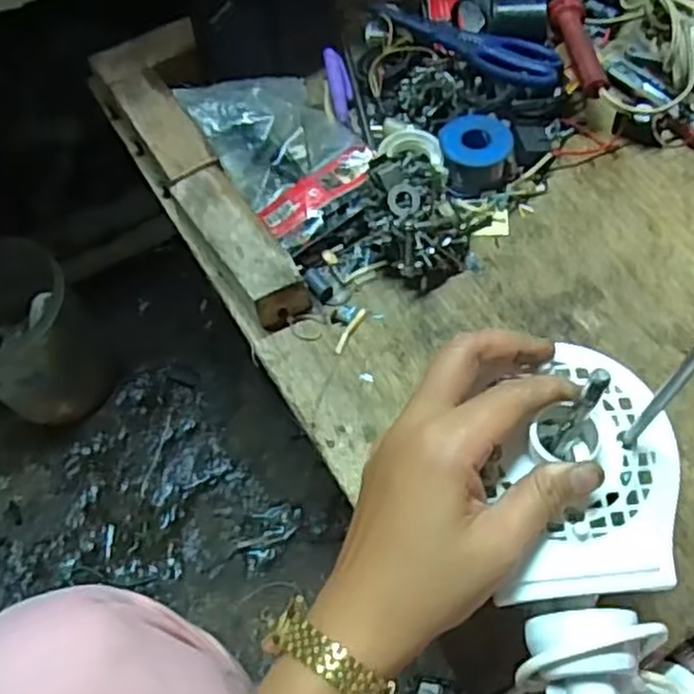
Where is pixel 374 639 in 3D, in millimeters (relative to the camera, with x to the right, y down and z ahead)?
(11, 111, 284)

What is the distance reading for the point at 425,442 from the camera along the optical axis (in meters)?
0.298

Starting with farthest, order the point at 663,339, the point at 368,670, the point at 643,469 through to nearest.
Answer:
1. the point at 663,339
2. the point at 643,469
3. the point at 368,670

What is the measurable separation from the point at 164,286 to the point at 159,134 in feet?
1.311

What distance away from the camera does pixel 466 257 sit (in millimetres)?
533

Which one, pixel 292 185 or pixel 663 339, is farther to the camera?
pixel 292 185

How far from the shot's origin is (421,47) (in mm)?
597

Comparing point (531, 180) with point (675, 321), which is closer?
point (675, 321)

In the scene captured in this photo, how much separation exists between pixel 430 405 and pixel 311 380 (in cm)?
18.7

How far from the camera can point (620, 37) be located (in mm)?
623

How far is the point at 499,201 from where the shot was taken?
1.795ft

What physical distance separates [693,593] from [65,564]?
0.612 metres

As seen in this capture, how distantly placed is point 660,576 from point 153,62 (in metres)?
0.525

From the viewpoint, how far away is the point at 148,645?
0.341m

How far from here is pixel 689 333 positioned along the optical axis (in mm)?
491

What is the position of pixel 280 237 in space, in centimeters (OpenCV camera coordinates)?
(-4.7, -7.8, 53.0)

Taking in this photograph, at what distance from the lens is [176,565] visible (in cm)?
77.2

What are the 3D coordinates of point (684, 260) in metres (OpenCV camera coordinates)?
(0.242, -0.062, 0.520)

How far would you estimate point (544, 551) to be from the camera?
308mm

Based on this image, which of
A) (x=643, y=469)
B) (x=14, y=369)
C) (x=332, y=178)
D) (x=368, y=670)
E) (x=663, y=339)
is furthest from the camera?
(x=14, y=369)

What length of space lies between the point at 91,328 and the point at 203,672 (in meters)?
0.605

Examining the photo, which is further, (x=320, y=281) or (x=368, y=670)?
(x=320, y=281)

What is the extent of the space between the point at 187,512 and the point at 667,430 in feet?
1.908
